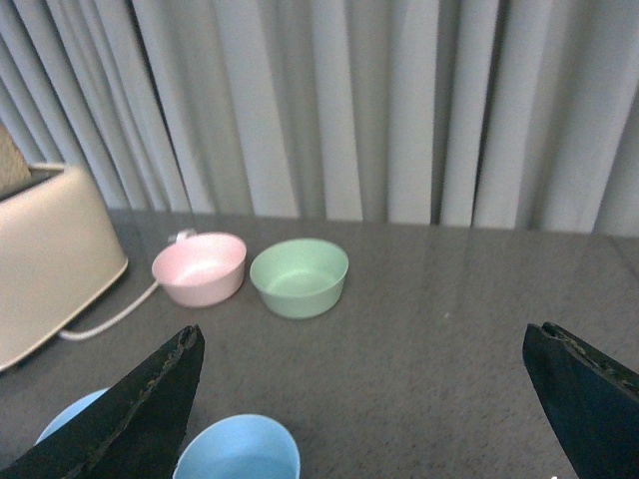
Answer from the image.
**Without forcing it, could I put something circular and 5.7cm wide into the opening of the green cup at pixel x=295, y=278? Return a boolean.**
true

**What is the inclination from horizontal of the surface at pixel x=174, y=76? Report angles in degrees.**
85 degrees

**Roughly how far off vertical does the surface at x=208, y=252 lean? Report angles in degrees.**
33 degrees

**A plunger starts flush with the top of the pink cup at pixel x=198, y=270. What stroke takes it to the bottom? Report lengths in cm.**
3.9cm

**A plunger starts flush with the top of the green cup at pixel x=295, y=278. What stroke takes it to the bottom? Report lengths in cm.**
4.1cm

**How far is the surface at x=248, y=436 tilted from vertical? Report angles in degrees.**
9 degrees

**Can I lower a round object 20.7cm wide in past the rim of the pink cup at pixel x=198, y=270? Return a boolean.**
false

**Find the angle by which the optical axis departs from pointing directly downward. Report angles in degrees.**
59 degrees

